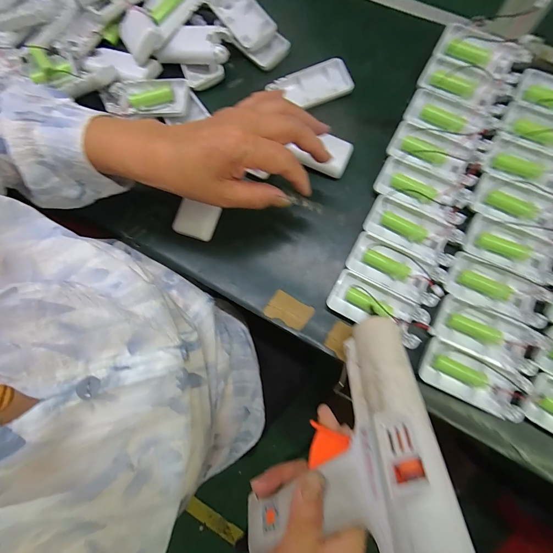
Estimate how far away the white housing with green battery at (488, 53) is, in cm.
35.8
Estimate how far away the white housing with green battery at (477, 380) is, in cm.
29.6
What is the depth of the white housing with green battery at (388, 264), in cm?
32.5
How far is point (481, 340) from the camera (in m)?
0.295
